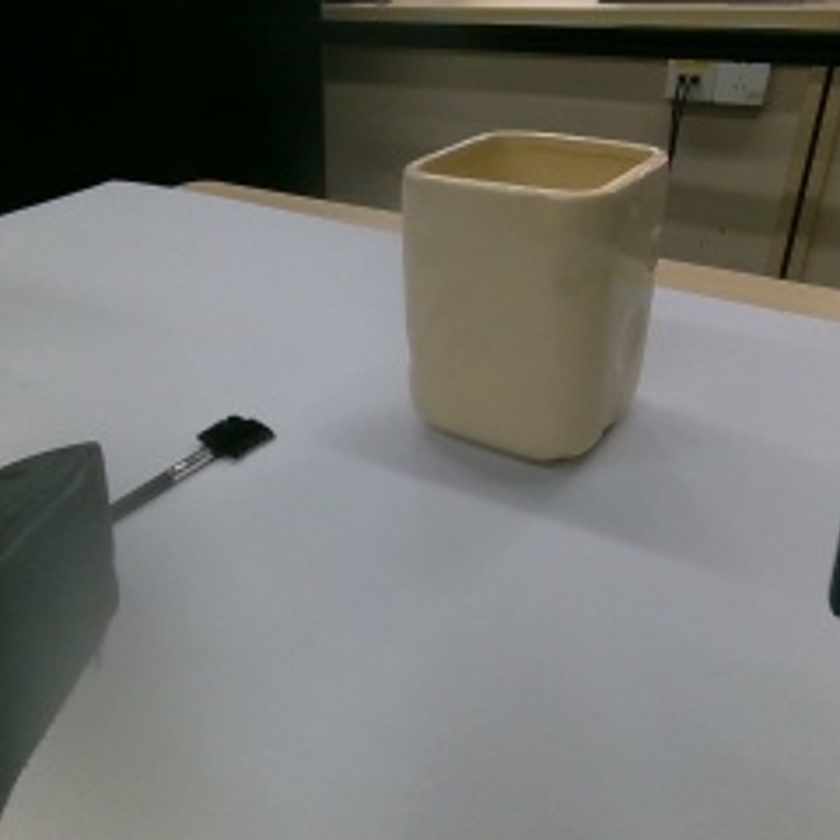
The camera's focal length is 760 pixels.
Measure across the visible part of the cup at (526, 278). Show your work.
True size ~ 13.4 cm
Edge pixels: (511, 451), (539, 134)
Apparent size = sqrt((539 - 511)**2 + (451 - 134)**2) = 318 px
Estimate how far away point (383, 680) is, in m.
0.22
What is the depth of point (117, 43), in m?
1.12
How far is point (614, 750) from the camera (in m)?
0.20
